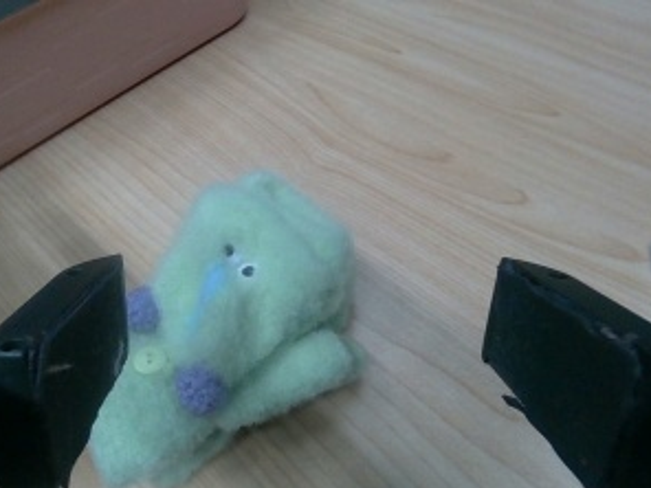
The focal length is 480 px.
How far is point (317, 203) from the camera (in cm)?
23.5
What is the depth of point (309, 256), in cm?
16.7
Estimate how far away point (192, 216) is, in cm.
18.2
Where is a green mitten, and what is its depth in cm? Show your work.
Location: (240, 306)
Endpoints: (166, 256), (263, 418)
Apparent size = √((263 - 166)² + (418 - 256)²) = 189 px
Actual size ≈ 6.8 cm
Depth = focal length · actual size / apparent size = 480 · 6.8 / 189 = 17.3 cm
